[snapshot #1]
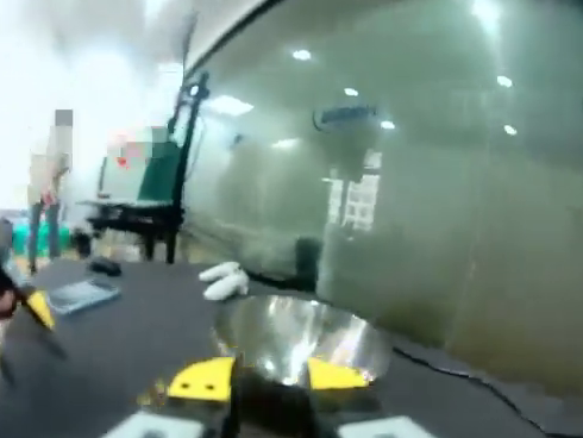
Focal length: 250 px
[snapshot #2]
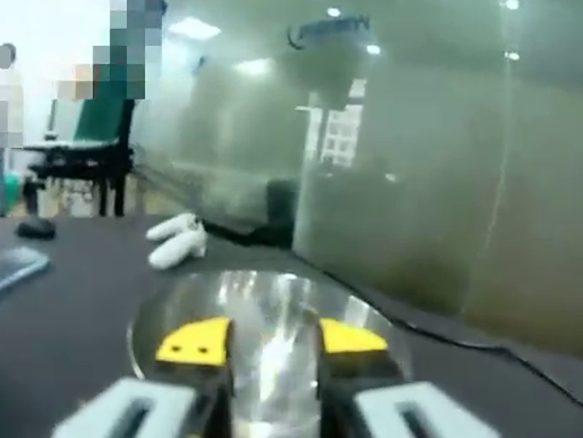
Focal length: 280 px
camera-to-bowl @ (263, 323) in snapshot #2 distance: 24.5 centimetres
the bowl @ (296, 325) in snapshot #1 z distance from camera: 31.8 centimetres
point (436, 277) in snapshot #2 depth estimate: 41.8 centimetres
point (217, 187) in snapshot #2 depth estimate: 85.4 centimetres
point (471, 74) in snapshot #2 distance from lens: 33.0 centimetres
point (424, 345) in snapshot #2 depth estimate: 31.6 centimetres
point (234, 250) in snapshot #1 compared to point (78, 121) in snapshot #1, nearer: point (234, 250) in snapshot #1
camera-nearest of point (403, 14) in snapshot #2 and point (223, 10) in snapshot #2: point (403, 14) in snapshot #2
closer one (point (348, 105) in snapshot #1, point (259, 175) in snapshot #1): point (348, 105) in snapshot #1
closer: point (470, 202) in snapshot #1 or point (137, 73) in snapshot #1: point (470, 202) in snapshot #1
